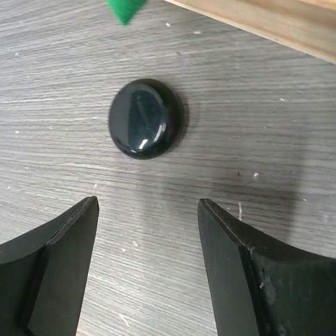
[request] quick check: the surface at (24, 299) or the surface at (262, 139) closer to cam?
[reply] surface at (24, 299)
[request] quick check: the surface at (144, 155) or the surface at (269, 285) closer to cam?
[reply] surface at (269, 285)
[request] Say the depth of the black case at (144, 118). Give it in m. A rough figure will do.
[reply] 0.16
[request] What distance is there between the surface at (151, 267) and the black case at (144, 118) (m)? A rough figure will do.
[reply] 0.10
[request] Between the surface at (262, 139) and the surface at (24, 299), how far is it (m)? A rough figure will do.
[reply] 0.13
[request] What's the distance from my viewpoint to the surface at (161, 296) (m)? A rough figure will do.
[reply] 0.18
